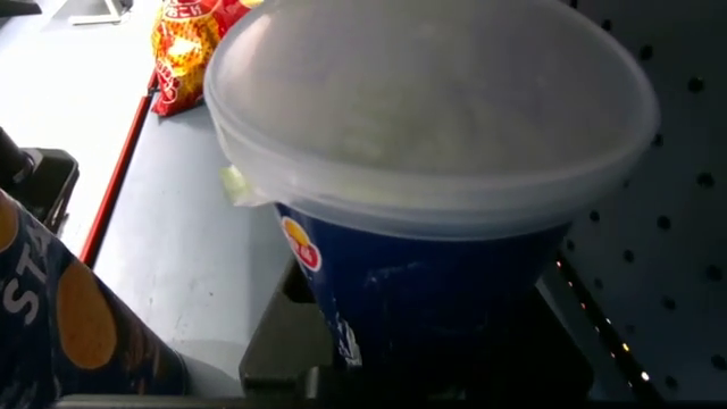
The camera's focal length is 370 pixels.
lens-to-surface at (164, 73) distance: 37.9 cm
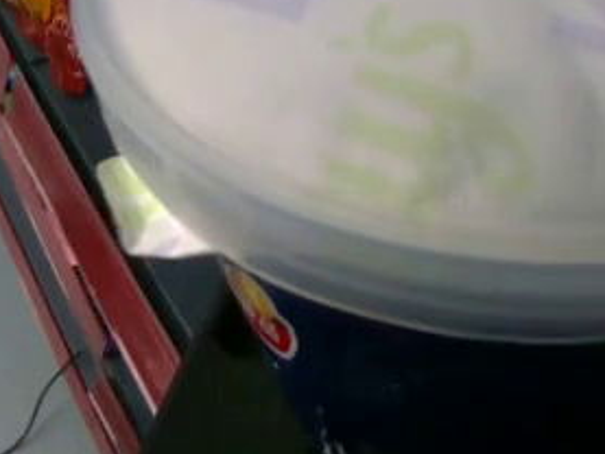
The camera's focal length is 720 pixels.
lens-to-surface at (57, 92) distance: 53.9 cm
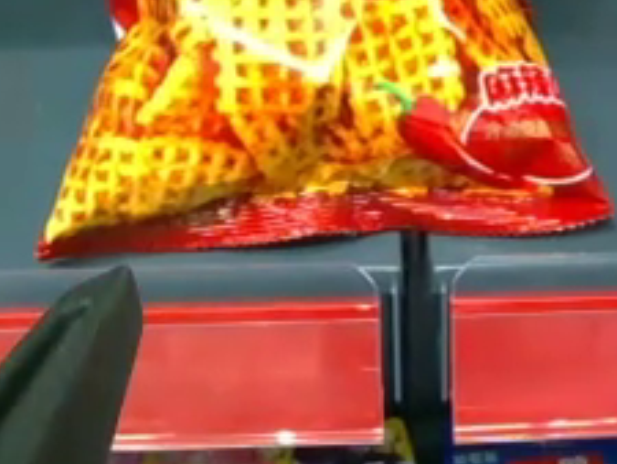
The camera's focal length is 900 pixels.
lens-to-surface at (563, 182) distance: 24.9 cm
